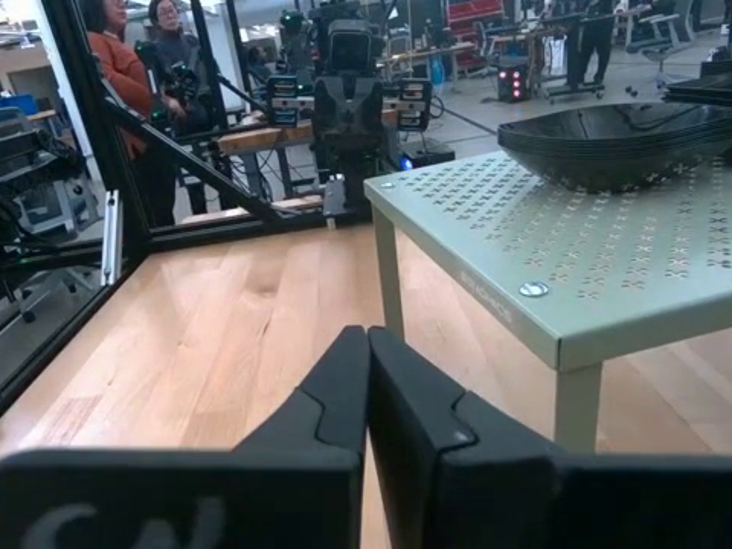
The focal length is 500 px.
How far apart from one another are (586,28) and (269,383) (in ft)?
15.18

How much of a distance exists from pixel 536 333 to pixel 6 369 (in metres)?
0.61

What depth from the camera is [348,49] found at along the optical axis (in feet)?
1.83

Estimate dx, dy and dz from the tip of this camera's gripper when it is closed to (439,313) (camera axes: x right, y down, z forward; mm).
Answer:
(71, 20, 387)

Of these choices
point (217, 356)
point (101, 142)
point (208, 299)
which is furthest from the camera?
point (101, 142)

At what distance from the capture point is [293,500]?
35 mm

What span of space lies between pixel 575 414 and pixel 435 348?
0.27m

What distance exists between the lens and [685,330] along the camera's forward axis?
165mm

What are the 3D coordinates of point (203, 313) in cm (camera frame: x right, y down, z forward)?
(-20.4, 4.8, 60.3)

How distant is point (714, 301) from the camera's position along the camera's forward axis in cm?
16.6

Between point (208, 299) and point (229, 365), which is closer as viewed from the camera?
point (229, 365)

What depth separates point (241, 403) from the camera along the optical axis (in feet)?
1.41

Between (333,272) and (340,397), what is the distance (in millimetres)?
582

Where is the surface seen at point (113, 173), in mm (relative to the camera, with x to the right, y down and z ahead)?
(-443, -178, 825)

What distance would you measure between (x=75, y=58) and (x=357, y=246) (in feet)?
1.79

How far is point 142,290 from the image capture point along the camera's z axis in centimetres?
70.0

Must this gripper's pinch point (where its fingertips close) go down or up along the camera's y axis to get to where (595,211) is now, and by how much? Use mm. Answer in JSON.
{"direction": "up", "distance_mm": 48}

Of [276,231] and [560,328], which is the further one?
[276,231]

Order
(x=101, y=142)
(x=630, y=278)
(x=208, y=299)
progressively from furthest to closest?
(x=101, y=142) > (x=208, y=299) > (x=630, y=278)

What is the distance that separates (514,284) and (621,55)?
491.2cm

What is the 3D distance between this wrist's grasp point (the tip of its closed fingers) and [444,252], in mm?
132

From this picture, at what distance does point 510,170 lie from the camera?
337 millimetres

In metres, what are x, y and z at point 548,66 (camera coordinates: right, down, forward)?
(1.494, -1.721, 4.191)

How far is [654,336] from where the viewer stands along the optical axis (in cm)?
16.4

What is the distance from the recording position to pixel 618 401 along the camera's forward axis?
0.37 m

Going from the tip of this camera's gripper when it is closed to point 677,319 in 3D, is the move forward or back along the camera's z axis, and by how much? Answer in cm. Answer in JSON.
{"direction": "forward", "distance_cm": 5.4}

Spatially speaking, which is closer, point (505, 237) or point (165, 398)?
point (505, 237)
